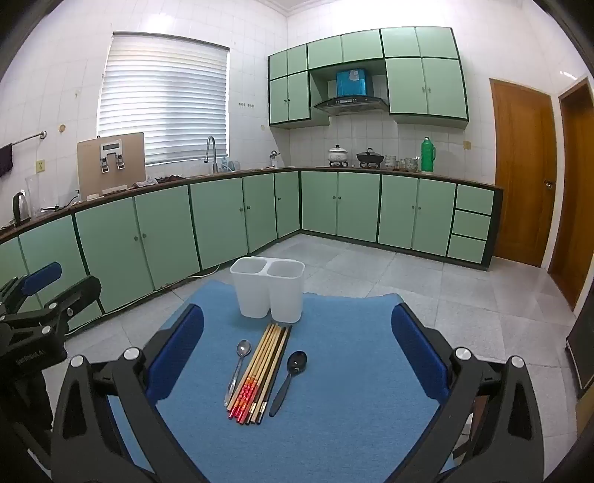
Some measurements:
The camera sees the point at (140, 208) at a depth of 1.19 m.
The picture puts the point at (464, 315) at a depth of 1.10 m.
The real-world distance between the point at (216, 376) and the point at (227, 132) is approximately 2.41 m.
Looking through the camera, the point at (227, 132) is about 2.17 m away.
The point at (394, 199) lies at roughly 1.95 m from the camera.
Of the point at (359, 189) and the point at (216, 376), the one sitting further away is the point at (359, 189).
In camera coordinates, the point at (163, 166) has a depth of 1.71 m.
